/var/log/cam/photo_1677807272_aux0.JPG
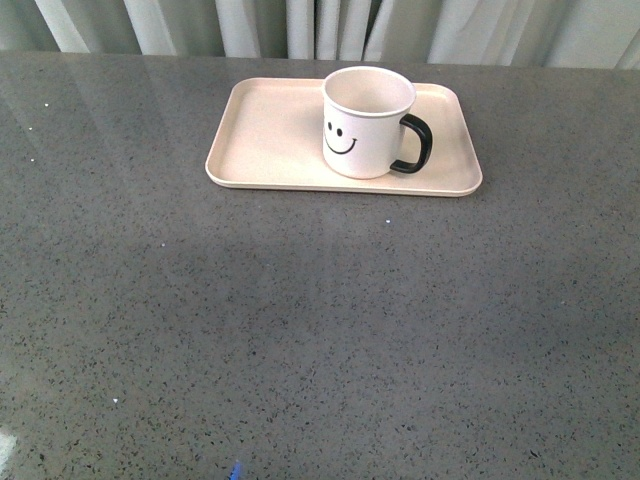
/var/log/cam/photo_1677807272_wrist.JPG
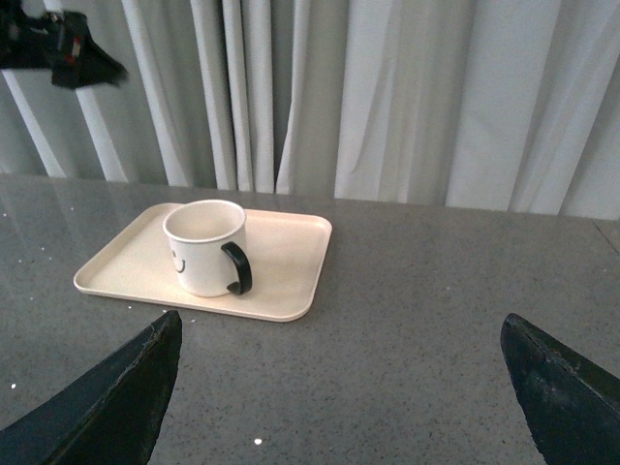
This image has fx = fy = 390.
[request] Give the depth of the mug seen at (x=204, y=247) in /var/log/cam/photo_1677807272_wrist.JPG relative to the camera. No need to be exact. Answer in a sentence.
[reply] From where the picture was taken, the mug seen at (x=204, y=247) in /var/log/cam/photo_1677807272_wrist.JPG is about 42cm away.
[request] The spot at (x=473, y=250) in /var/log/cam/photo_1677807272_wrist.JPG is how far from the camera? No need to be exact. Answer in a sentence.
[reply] The spot at (x=473, y=250) in /var/log/cam/photo_1677807272_wrist.JPG has a depth from the camera of 56cm.
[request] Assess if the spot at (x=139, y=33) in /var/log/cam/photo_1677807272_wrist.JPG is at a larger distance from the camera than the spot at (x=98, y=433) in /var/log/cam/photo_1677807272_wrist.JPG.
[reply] Yes
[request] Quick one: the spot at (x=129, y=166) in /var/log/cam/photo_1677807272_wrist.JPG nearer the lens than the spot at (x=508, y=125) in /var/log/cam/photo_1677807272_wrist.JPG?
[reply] No
